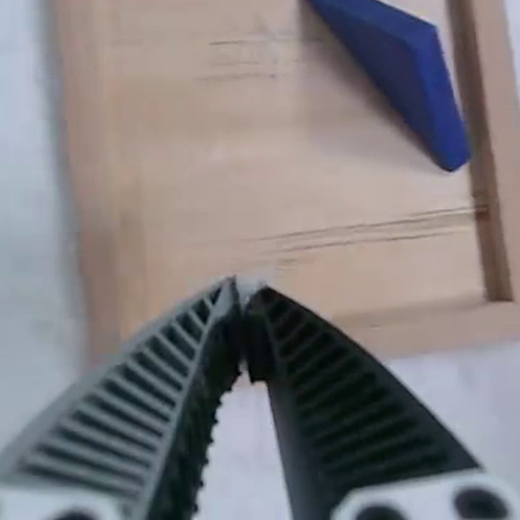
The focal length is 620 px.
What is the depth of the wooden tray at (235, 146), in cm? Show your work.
True size ≈ 12.2 cm
Edges: (70, 162), (518, 117)
Apparent size = √((518 - 70)² + (162 - 117)²) = 450 px
Distance from the camera = focal length · true size / apparent size = 620 · 12.2 / 450 = 16.8 cm
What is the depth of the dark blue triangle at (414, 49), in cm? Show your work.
True size ≈ 2.2 cm
Edges: (374, 82), (437, 32)
Apparent size = √((437 - 374)² + (82 - 32)²) = 80 px
Distance from the camera = focal length · true size / apparent size = 620 · 2.2 / 80 = 17.1 cm
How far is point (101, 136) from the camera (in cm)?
16.5
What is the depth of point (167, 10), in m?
0.170
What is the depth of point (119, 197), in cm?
16.5
